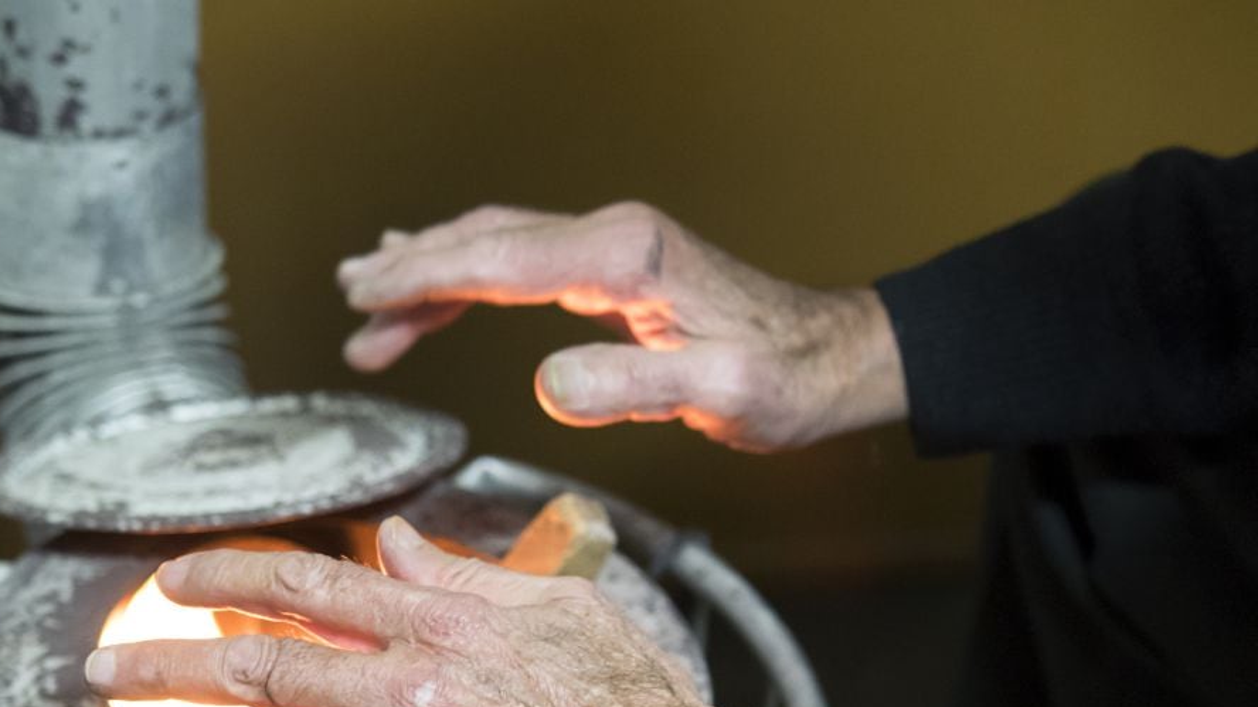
Q: Please tell me the depth of the round stove lid as seen from the camera.
A: 38.8 in
